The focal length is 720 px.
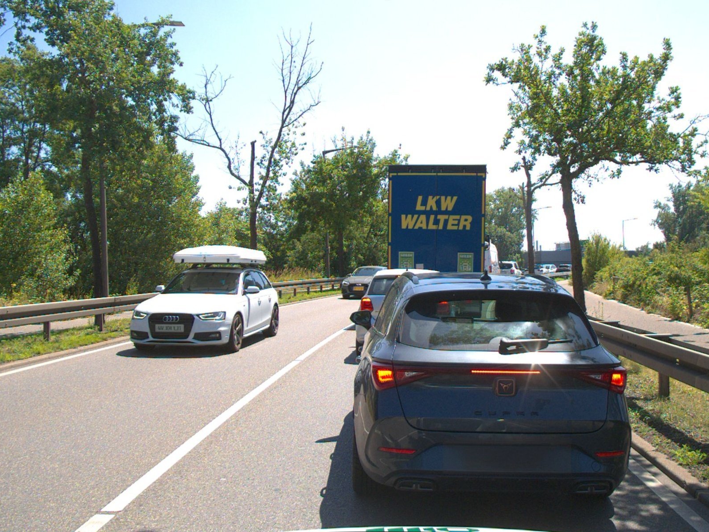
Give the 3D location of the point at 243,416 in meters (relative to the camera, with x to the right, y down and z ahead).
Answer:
(-1.14, 1.47, 7.38)

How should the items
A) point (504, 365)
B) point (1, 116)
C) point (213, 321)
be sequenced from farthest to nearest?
point (1, 116), point (213, 321), point (504, 365)

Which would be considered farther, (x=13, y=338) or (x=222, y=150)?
(x=222, y=150)

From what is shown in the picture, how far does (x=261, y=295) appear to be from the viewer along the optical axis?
14.3m

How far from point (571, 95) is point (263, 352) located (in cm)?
765

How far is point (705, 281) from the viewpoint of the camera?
20101 mm

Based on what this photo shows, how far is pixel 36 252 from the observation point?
83.2 ft

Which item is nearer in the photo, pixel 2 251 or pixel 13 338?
pixel 13 338

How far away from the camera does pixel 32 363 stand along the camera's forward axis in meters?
10.8

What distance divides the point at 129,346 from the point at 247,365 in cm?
332

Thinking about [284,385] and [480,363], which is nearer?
[480,363]

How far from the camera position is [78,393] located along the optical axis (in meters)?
8.61

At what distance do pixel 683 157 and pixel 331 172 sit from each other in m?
24.6

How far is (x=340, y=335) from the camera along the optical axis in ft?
50.7

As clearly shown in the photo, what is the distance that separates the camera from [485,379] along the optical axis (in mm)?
3883

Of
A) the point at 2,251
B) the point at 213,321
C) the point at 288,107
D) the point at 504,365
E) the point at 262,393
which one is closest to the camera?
the point at 504,365

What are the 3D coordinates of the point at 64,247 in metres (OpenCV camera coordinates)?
(-10.49, -0.63, 26.32)

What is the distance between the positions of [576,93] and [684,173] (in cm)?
259

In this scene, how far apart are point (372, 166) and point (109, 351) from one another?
93.7ft

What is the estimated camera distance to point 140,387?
886 centimetres

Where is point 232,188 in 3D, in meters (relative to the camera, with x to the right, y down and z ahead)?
(-4.66, -2.84, 27.53)

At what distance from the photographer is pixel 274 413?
746 centimetres

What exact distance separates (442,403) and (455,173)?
1520 cm
